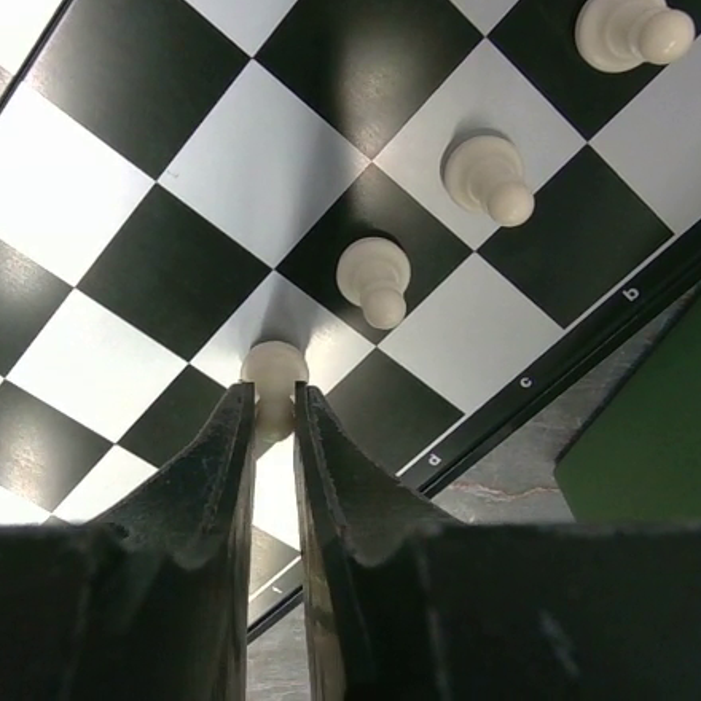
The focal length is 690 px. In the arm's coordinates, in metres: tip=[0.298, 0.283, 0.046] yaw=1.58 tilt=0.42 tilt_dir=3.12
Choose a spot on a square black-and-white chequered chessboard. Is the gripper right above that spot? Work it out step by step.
Square black-and-white chequered chessboard: at (7, 163)
Where the gripper would land: (274, 375)
Offset right in the image: about -0.054 m
Offset up in the image: about 0.048 m
Image right, in the arm's axes = (cos(yaw), sin(yaw)) = (cos(1.58), sin(1.58)) = (-0.009, 1.000)
Image up, in the arm's axes = (-sin(yaw), cos(yaw)) = (-1.000, -0.009)
Move = offset right * image right + offset up * image up = -0.054 * (-0.009, 1.000) + 0.048 * (-1.000, -0.009) = (-0.048, -0.054) m
Goal = tip + move = (0.298, 0.283) + (-0.048, -0.054) = (0.250, 0.229) m
Distance to move = sqrt((-0.048)^2 + (-0.054)^2) = 0.072 m
Lined up (within 0.02 m)? 0.072 >= 0.02, so no
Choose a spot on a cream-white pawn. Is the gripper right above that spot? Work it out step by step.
Cream-white pawn: at (631, 31)
Where the gripper would land: (274, 375)
Offset right in the image: about 0.062 m
Offset up in the image: about 0.073 m
Image right, in the arm's axes = (cos(yaw), sin(yaw)) = (cos(1.58), sin(1.58)) = (-0.009, 1.000)
Image up, in the arm's axes = (-sin(yaw), cos(yaw)) = (-1.000, -0.009)
Move = offset right * image right + offset up * image up = 0.062 * (-0.009, 1.000) + 0.073 * (-1.000, -0.009) = (-0.074, 0.061) m
Goal = tip + move = (0.298, 0.283) + (-0.074, 0.061) = (0.224, 0.344) m
Distance to move = sqrt((-0.074)^2 + 0.061^2) = 0.096 m
Lined up (within 0.02 m)? 0.096 >= 0.02, so no
